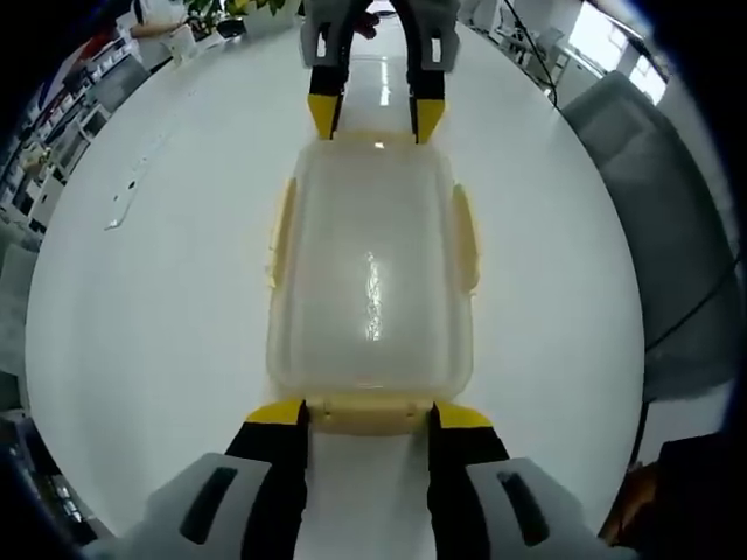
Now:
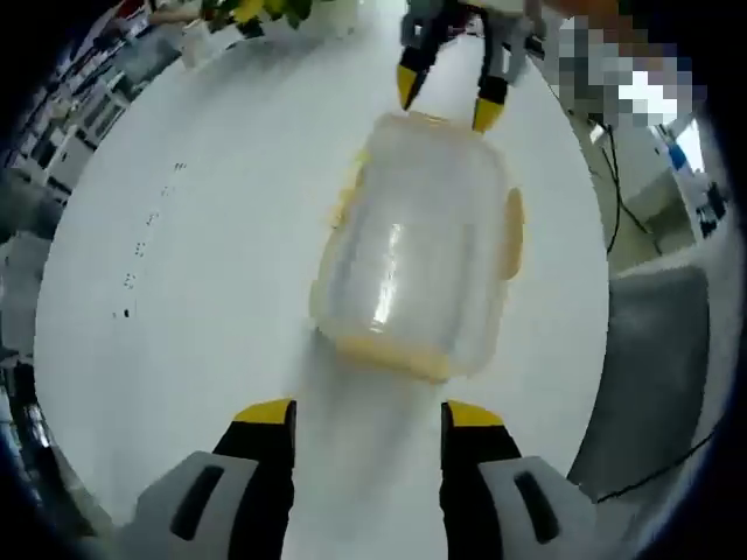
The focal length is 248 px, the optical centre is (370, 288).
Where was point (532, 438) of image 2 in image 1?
[561, 179]
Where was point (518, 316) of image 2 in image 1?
[478, 98]
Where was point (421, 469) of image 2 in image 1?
[472, 193]
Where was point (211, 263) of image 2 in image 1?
[219, 123]
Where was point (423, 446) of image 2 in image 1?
[456, 168]
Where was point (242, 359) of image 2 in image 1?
[251, 152]
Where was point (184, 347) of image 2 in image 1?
[189, 177]
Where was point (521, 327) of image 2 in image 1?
[485, 103]
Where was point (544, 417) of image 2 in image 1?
[557, 164]
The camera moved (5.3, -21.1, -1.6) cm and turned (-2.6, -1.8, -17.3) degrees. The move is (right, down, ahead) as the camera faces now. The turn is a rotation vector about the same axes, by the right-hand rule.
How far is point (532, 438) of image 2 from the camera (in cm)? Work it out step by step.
Match in image 1: (561, 179)
Lens distortion: too large to triangulate
Depth ≈ 18.0 cm
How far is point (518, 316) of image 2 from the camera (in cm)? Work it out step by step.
Match in image 1: (478, 98)
Lens distortion: too large to triangulate
Depth ≈ 20.6 cm
